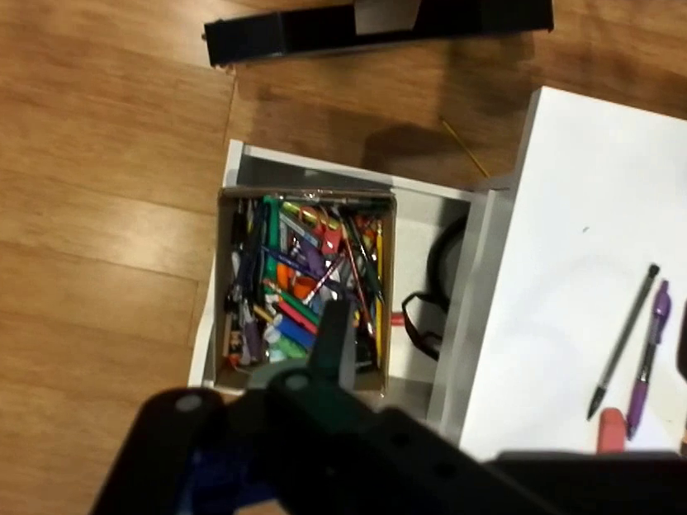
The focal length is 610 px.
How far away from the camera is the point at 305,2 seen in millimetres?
1212

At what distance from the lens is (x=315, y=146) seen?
4.059ft

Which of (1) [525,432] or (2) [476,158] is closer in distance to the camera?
(1) [525,432]

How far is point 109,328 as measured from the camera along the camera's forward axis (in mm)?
1291

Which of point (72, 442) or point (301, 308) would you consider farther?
point (72, 442)

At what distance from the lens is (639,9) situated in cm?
118.3

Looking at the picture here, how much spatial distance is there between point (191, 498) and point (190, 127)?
122.7cm

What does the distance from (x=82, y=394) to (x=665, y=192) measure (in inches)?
47.04

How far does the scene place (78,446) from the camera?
51.81 inches

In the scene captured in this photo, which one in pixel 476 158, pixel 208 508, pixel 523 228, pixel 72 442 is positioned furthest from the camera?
pixel 72 442

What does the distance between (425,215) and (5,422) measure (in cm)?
100.0

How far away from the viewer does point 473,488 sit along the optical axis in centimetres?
8.0

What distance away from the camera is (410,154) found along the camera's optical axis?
4.031 ft

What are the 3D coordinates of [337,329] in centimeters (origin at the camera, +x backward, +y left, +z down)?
(-14.1, 0.1, 1.7)

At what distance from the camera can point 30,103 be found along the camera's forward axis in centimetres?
126.1

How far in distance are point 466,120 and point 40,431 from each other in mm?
1084

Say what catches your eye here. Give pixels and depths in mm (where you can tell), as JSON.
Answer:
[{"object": "pink eraser", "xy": [611, 430], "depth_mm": 503}, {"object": "yellow pencil", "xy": [379, 289], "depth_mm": 745}, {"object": "thin dark pen", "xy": [623, 341], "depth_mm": 502}, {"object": "yellow stick", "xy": [464, 147], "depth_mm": 1223}, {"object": "brown cardboard box", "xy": [392, 246]}]

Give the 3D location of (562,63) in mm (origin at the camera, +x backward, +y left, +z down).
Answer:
(-1199, -447, -397)
